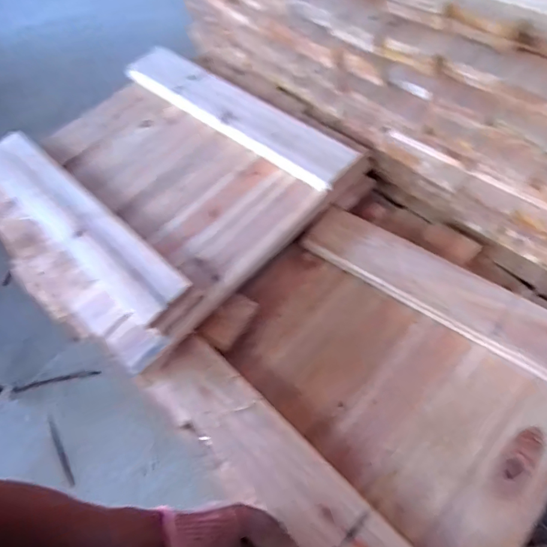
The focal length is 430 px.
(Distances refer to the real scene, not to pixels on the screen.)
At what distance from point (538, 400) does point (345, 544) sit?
0.965ft

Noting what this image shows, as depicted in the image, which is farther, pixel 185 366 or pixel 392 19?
pixel 185 366

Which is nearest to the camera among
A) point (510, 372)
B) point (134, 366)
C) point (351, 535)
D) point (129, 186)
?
point (351, 535)

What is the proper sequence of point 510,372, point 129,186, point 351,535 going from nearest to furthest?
1. point 351,535
2. point 510,372
3. point 129,186

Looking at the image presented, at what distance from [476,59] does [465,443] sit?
462 mm

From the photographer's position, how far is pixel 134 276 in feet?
2.083

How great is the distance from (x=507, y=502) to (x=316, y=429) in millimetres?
242

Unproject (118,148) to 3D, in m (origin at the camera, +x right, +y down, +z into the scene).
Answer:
(-0.266, -0.219, 0.793)

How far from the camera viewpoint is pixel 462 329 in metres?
0.571

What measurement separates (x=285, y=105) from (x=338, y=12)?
0.927 ft

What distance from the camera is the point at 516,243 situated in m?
0.600

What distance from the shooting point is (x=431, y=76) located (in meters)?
0.508

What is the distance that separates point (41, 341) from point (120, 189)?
1.076m

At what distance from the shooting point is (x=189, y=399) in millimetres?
602

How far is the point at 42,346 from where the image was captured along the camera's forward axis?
1618 mm

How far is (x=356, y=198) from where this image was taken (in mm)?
727

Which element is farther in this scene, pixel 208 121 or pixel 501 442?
pixel 208 121

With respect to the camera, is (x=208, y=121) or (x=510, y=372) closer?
(x=510, y=372)

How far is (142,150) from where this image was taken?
2.592ft

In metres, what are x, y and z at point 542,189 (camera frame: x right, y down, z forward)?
(0.344, -0.108, 0.506)

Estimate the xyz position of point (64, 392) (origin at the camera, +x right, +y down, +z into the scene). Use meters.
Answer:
(-0.638, 0.368, 1.442)

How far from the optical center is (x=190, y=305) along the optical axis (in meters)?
0.614

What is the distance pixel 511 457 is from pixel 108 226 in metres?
0.626
